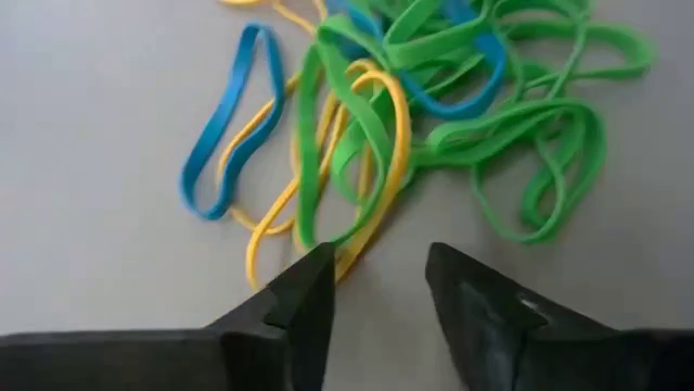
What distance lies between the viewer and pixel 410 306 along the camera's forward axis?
10.7 centimetres

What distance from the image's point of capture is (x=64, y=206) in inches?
5.58

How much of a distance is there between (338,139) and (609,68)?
8.7 centimetres

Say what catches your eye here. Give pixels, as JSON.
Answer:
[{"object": "yellow band", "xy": [349, 257]}]

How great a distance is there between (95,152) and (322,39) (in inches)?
4.17

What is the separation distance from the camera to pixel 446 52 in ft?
0.325

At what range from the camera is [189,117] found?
138 millimetres

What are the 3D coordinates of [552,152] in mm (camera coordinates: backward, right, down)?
(-102, 59, -13)

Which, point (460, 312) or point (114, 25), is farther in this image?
point (114, 25)

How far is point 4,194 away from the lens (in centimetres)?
15.0

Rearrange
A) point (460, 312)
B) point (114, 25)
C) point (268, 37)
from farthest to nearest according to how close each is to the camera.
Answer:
point (114, 25) → point (268, 37) → point (460, 312)

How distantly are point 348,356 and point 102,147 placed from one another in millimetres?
129

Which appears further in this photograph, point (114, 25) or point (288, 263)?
point (114, 25)

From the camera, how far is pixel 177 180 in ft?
0.436

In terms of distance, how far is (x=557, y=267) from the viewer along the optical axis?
10.1 centimetres

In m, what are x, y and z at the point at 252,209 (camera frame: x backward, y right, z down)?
(-0.124, -0.035, 0.004)

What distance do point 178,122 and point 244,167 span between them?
0.121 ft

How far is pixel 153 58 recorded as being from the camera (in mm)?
147
